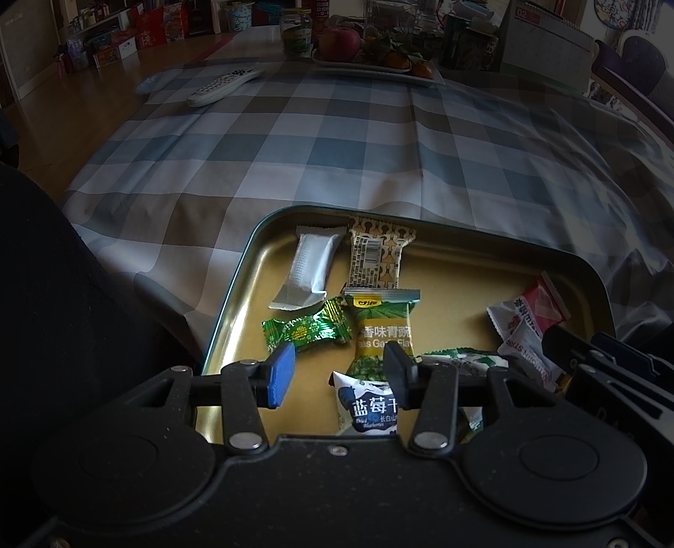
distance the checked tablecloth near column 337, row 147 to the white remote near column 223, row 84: 10.1 inches
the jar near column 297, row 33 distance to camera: 20.5 inches
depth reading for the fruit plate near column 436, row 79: 19.2 inches
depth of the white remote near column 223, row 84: 16.8 inches
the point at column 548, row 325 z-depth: 8.5 inches
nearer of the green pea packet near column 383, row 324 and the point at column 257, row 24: the green pea packet near column 383, row 324
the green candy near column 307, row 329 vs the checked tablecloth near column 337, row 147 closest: the green candy
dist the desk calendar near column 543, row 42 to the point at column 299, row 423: 31.0 inches
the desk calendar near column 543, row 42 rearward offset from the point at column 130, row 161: 3.0 inches
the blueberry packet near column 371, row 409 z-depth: 6.5 inches
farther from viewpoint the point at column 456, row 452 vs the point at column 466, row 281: the point at column 466, row 281
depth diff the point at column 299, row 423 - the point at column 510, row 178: -6.7 inches
